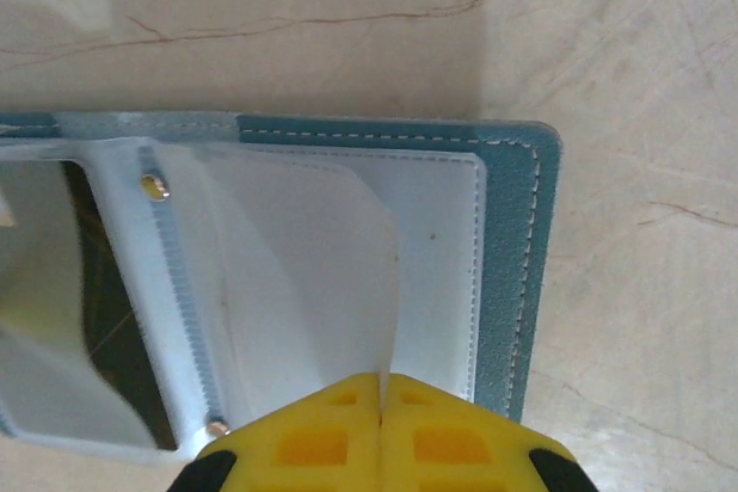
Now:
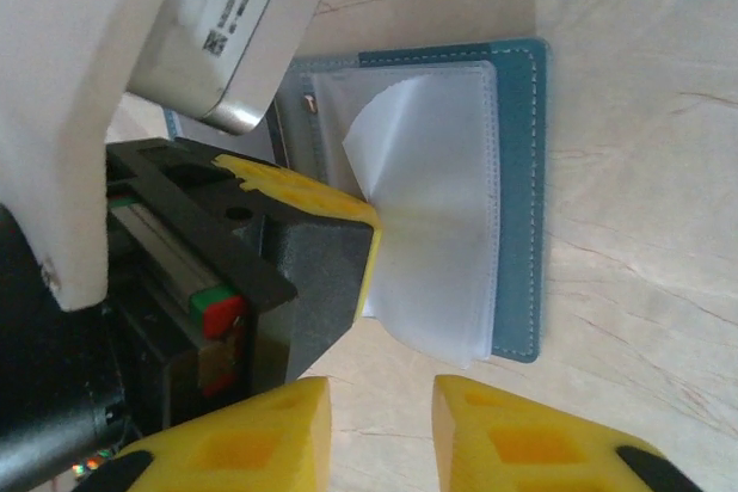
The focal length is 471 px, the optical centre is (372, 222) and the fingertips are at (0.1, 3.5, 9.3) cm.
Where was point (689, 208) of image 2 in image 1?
[645, 325]
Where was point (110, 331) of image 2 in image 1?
out of view
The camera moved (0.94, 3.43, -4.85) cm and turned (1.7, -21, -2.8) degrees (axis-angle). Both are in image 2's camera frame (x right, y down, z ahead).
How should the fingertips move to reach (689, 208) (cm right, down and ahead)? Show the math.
Same point in image 1: (645, 325)
Lens distortion: small
Without the rotation = (645, 325) rotated by (-1.7, 21, 2.8) degrees = (951, 405)
Shift in x = 951 - 689 = 262 px
Pixels from centre = 951 - 372 = 579 px
Depth = (focal length * move right - pixels from centre * move ahead) / shift = (471 * 0.94 - 579 * (-4.85)) / 262 = (442.74 - (-2808.15)) / 262 = 3250.89 / 262 = 12.4 cm
Right of the camera = (x - centre x) * depth / focal length = (689 - 372) * 12.4 / 471 = 8.3 cm
Down from the camera = (y - centre y) * depth / focal length = (208 - 222) * 12.4 / 471 = -0.4 cm
Offset = (right, down, depth) - fingertips = (8.3, -0.4, 12.4) - (0.1, 3.5, 9.3) = (8.2, -3.9, 3.1) cm
Between the fingers? no
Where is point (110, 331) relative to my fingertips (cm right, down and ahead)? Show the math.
Same point in image 1: out of view, so can't triangulate
Estimated depth ≈ 8.2 cm
Right of the camera = (x - centre x) * depth / focal length = (110 - 372) * 8.2 / 471 = -4.6 cm
Down from the camera = (y - centre y) * depth / focal length = (331 - 222) * 8.2 / 471 = 1.9 cm
Offset = (right, down, depth) - fingertips = (-4.6, 1.9, 8.2) - (0.1, 3.5, 9.3) = (-4.7, -1.6, -1.1) cm
Between the fingers? no
